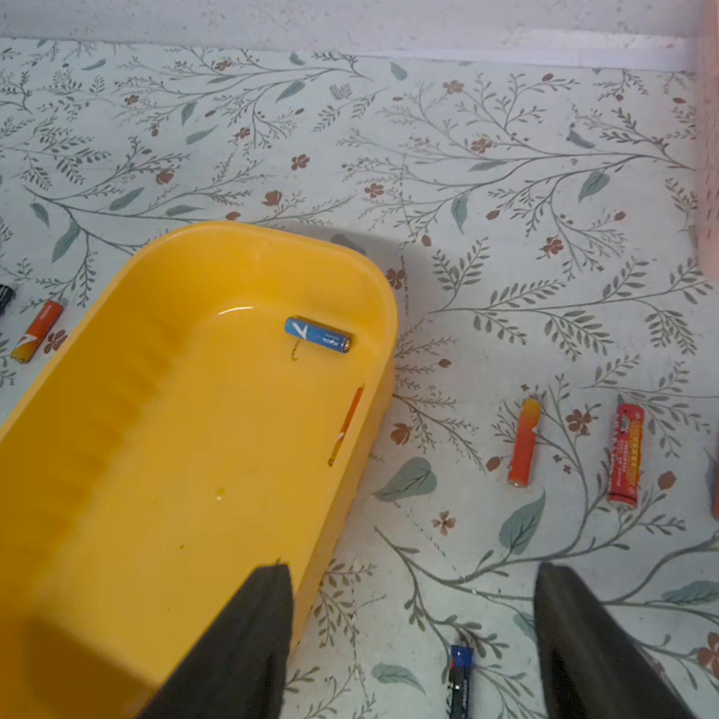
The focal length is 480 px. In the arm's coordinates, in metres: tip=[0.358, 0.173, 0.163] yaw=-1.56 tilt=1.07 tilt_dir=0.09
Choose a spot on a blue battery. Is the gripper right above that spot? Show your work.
Blue battery: pixel (300, 326)
Where the gripper would land: (459, 642)
Error right in the image: about -0.092 m
Error up in the image: about 0.156 m
Image right, in the arm's axes = (cos(yaw), sin(yaw)) = (cos(-1.56), sin(-1.56)) = (0.011, -1.000)
Image up, in the arm's axes = (-sin(yaw), cos(yaw)) = (1.000, 0.011)
Move = error right * image right + error up * image up = -0.092 * (0.011, -1.000) + 0.156 * (1.000, 0.011) = (0.155, 0.094) m
Target = tip + move = (0.358, 0.173) + (0.155, 0.094) = (0.513, 0.267) m
Distance to move = sqrt(0.155^2 + 0.094^2) = 0.181 m
Lined up (within 0.02 m)? 0.181 >= 0.02, so no
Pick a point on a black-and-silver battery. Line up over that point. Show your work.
Black-and-silver battery: pixel (3, 297)
Where the gripper would land: (459, 642)
Error right in the image: about -0.327 m
Error up in the image: about 0.200 m
Image right, in the arm's axes = (cos(yaw), sin(yaw)) = (cos(-1.56), sin(-1.56)) = (0.011, -1.000)
Image up, in the arm's axes = (-sin(yaw), cos(yaw)) = (1.000, 0.011)
Move = error right * image right + error up * image up = -0.327 * (0.011, -1.000) + 0.200 * (1.000, 0.011) = (0.196, 0.329) m
Target = tip + move = (0.358, 0.173) + (0.196, 0.329) = (0.554, 0.502) m
Distance to move = sqrt(0.196^2 + 0.329^2) = 0.383 m
Lined up before the move (within 0.02 m)? 0.383 >= 0.02, so no
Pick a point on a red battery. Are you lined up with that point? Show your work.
Red battery: pixel (46, 317)
Where the gripper would land: (459, 642)
Error right in the image: about -0.282 m
Error up in the image: about 0.179 m
Image right, in the arm's axes = (cos(yaw), sin(yaw)) = (cos(-1.56), sin(-1.56)) = (0.011, -1.000)
Image up, in the arm's axes = (-sin(yaw), cos(yaw)) = (1.000, 0.011)
Move = error right * image right + error up * image up = -0.282 * (0.011, -1.000) + 0.179 * (1.000, 0.011) = (0.176, 0.284) m
Target = tip + move = (0.358, 0.173) + (0.176, 0.284) = (0.534, 0.457) m
Distance to move = sqrt(0.176^2 + 0.284^2) = 0.334 m
Lined up (within 0.02 m)? 0.334 >= 0.02, so no
